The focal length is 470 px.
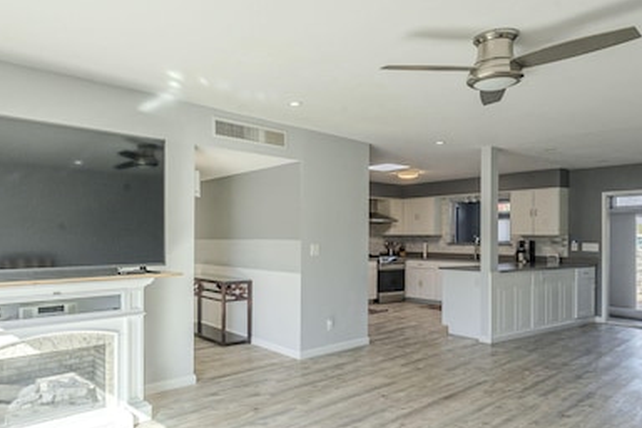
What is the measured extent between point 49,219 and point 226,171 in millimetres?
2940

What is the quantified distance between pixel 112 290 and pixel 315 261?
8.36 ft

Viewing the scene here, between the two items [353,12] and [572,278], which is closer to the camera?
[353,12]

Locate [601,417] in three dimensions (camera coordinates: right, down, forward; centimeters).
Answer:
(204, 153, 385)

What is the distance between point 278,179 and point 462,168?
4099mm

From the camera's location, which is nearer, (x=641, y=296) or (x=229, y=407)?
(x=229, y=407)

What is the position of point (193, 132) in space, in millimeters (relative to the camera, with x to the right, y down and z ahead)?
(-1153, -715, 4030)

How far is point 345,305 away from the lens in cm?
559

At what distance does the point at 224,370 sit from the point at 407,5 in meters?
3.50

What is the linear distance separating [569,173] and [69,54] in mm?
8101

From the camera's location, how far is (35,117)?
3.01m

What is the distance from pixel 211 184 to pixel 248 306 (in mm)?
1811

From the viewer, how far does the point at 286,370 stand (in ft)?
15.0

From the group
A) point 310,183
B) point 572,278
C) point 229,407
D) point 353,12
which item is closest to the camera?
point 353,12

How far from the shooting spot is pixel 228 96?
388 cm

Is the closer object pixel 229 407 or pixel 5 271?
pixel 5 271

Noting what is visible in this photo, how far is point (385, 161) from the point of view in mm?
7268

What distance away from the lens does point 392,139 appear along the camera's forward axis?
580 centimetres

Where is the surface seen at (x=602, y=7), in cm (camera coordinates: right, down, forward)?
(138, -104, 270)

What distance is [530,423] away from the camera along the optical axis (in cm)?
361

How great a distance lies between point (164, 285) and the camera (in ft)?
12.3

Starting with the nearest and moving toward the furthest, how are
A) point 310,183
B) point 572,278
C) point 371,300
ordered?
point 310,183
point 572,278
point 371,300

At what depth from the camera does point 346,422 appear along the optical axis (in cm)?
339
